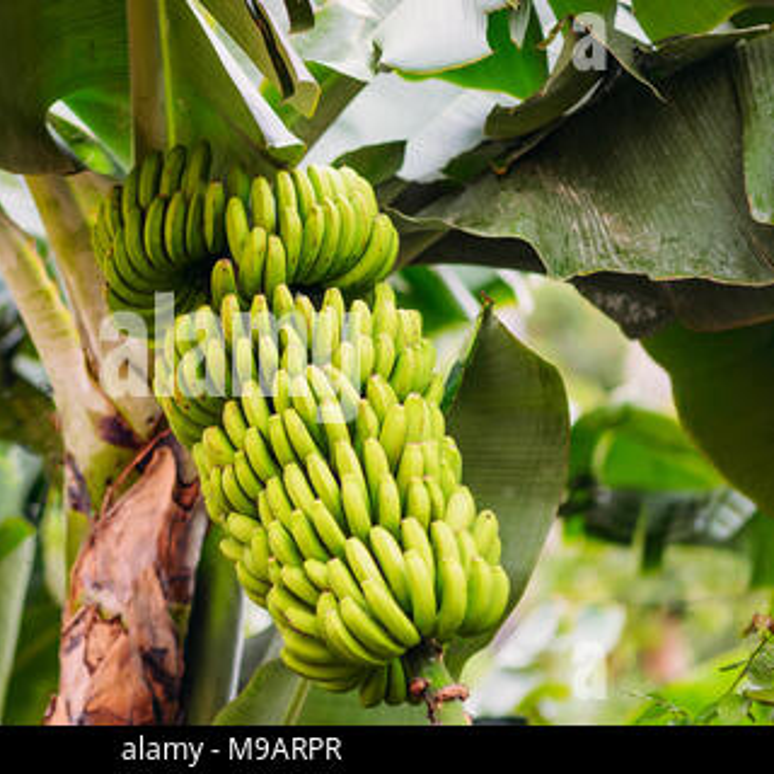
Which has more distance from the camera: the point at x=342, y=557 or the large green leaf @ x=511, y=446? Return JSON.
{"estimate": "large green leaf @ x=511, y=446"}
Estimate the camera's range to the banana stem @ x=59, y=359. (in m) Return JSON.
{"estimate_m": 2.29}
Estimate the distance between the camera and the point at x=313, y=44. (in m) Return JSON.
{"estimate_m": 2.02}
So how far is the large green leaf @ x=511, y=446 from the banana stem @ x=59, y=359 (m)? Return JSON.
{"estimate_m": 0.71}
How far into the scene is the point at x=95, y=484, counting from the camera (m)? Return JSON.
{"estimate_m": 2.24}
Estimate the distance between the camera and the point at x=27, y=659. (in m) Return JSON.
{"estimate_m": 3.10}
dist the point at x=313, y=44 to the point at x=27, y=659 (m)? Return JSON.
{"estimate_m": 1.60}
